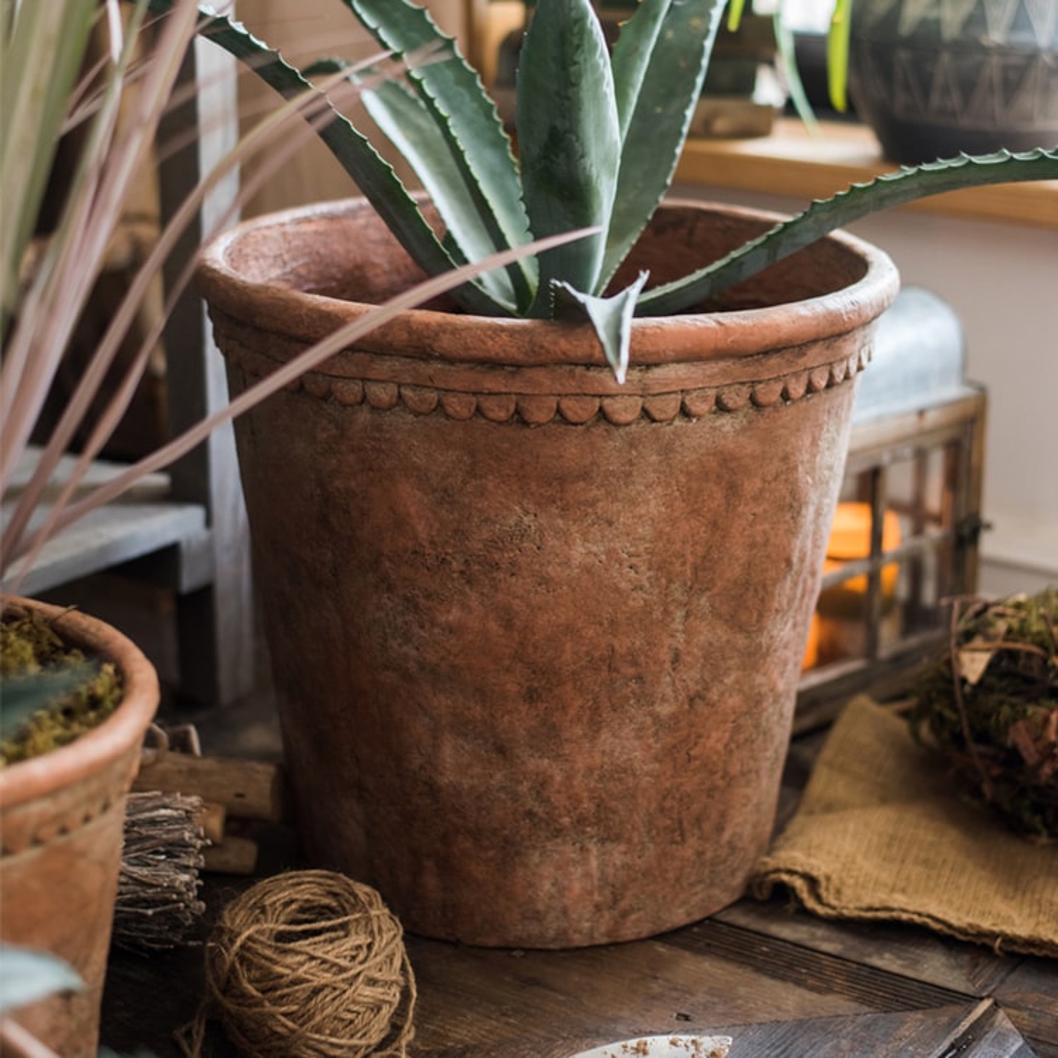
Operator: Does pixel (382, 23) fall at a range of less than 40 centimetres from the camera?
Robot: no
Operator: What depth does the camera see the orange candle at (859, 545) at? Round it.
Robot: 125 centimetres
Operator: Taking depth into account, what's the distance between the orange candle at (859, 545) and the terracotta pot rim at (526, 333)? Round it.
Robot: 37 centimetres
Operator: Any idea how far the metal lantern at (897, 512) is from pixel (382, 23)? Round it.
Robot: 49 centimetres
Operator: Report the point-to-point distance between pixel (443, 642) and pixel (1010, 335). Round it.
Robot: 52 centimetres
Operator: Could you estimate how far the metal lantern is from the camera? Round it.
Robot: 136 centimetres
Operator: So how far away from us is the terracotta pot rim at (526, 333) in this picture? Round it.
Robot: 92 centimetres
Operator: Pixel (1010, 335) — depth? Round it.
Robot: 137 centimetres
